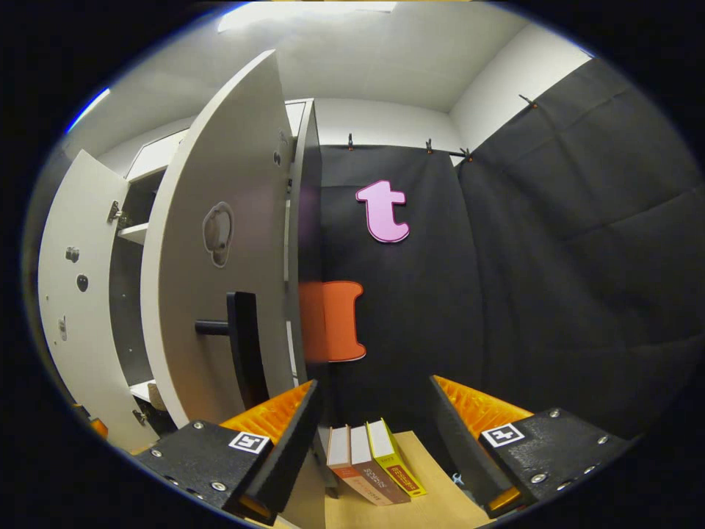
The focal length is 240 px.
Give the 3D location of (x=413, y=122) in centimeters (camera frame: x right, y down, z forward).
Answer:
(47.1, -133.5, 154.7)

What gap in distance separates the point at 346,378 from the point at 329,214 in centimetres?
68.4

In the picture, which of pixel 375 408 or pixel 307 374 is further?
pixel 375 408

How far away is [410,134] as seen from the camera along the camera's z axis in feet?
4.770

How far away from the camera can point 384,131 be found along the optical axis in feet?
4.758

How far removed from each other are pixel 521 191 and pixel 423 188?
41.4 cm

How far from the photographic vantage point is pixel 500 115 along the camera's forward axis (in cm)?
101.3

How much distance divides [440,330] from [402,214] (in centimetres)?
51.2

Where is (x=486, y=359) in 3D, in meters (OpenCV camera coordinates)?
(0.522, 0.425, 0.740)

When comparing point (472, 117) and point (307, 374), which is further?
point (472, 117)

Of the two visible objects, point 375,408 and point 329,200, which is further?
point 329,200

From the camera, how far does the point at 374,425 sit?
0.456m

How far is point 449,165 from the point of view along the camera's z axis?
972 mm

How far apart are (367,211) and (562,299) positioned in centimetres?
75.8

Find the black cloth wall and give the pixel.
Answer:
(558, 279)

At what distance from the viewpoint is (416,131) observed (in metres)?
1.499

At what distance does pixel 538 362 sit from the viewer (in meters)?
0.511

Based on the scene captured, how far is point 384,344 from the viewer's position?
2.476 ft
